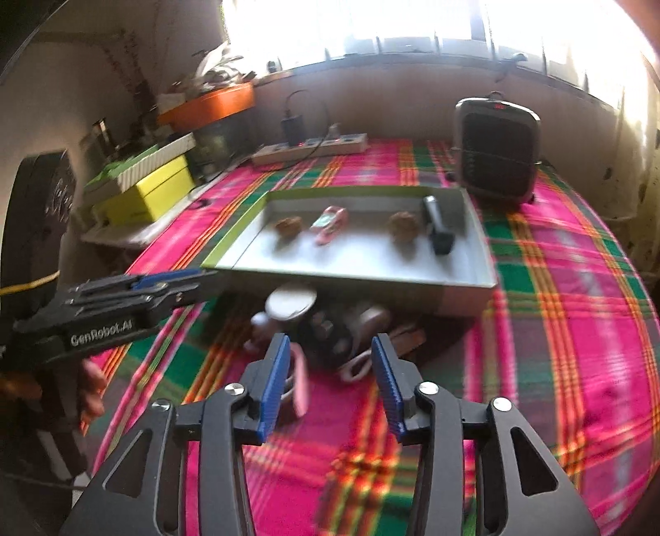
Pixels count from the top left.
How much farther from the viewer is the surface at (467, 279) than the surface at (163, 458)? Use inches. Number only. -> 6.0
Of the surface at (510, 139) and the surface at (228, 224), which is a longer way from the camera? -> surface at (228, 224)
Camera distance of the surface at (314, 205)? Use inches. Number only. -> 12.1
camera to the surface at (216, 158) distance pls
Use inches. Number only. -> 22.6
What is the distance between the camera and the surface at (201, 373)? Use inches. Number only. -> 6.9
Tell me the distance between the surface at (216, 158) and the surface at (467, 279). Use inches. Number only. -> 25.4
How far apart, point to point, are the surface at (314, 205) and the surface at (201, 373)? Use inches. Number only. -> 9.0
